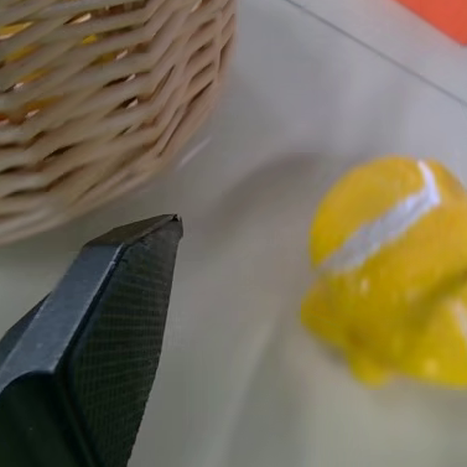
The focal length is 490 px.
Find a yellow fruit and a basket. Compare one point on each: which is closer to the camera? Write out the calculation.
Yellow fruit: pixel (415, 297), depth ~ 13.3 cm
Basket: pixel (68, 37), depth ~ 10.6 cm
Compare the depths: 10.6 < 13.3
Answer: basket
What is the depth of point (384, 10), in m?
0.32
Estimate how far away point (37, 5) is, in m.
0.10
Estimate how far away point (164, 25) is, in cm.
13.0
